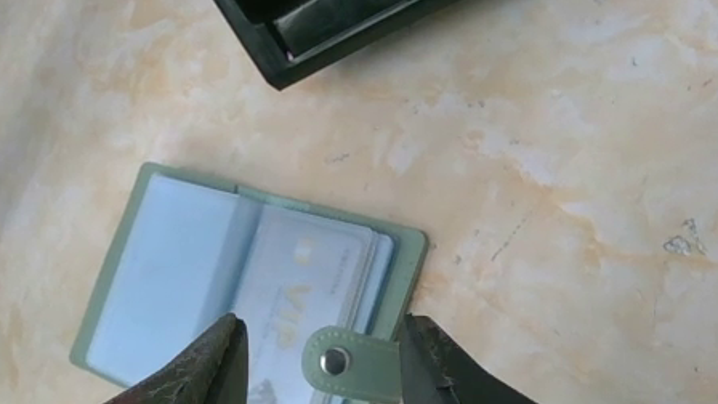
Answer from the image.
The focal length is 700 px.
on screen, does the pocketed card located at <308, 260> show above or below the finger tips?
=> The pocketed card located at <308, 260> appears above the finger tips in the image.
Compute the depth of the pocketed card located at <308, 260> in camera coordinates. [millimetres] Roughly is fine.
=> Maybe 278 millimetres.
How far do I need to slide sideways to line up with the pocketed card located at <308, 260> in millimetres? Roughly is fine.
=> 10 millimetres to the left, more or less.
